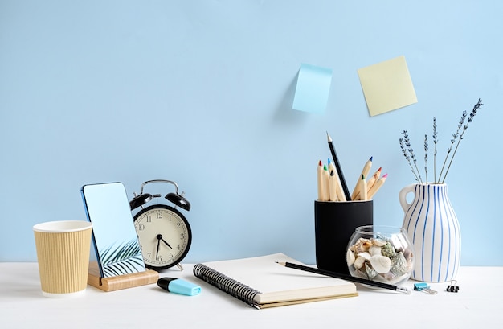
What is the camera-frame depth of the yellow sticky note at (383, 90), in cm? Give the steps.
Edges: (362, 93), (411, 78)
Actual size parallel to the image plane ≈ 11.8 cm
Apparent size = √((411 - 362)² + (93 - 78)²) = 51 px
Focal length ≈ 520 px
Distance = focal length × actual size / apparent size = 520 × 11.8 / 51 = 120.3 cm
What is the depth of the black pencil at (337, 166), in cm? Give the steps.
Edges: (326, 132), (349, 201)
Actual size parallel to the image plane ≈ 15.1 cm
Apparent size = √((349 - 326)² + (201 - 132)²) = 73 px
Distance = focal length × actual size / apparent size = 520 × 15.1 / 73 = 107.6 cm
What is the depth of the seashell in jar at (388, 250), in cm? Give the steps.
Edges: (383, 245), (392, 257)
Actual size parallel to the image plane ≈ 2.8 cm
Apparent size = √((392 - 383)² + (257 - 245)²) = 15 px
Distance = focal length × actual size / apparent size = 520 × 2.8 / 15 = 97.1 cm
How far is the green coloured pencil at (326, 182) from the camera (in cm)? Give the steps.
Edges: (325, 164), (327, 201)
Actual size parallel to the image plane ≈ 7.4 cm
Apparent size = √((327 - 325)² + (201 - 164)²) = 37 px
Distance = focal length × actual size / apparent size = 520 × 7.4 / 37 = 104.0 cm
